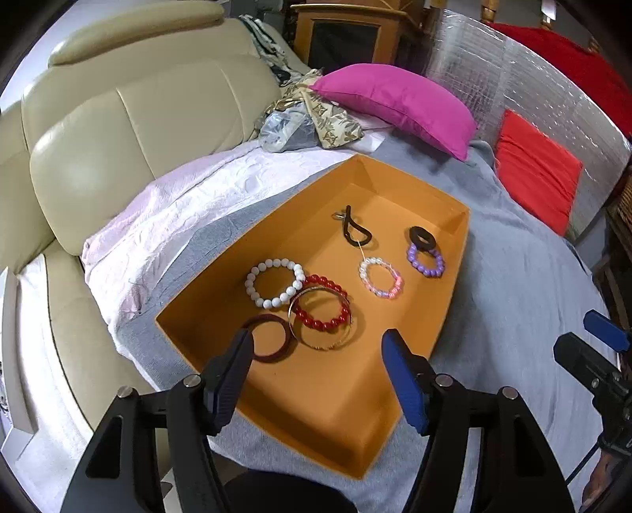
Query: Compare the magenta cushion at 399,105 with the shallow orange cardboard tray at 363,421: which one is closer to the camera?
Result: I'd say the shallow orange cardboard tray.
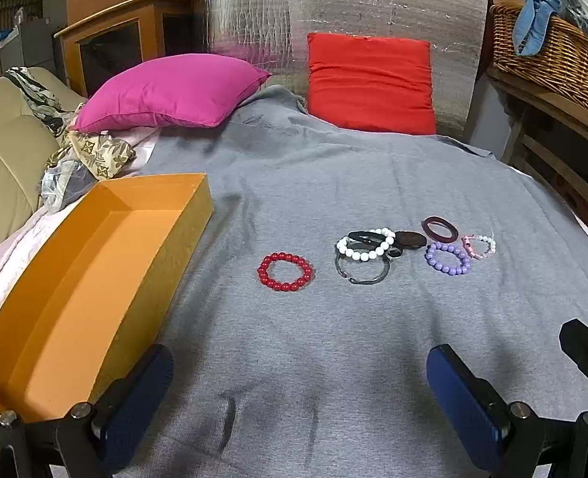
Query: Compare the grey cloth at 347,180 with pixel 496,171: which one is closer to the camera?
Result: I'd say the grey cloth at 347,180.
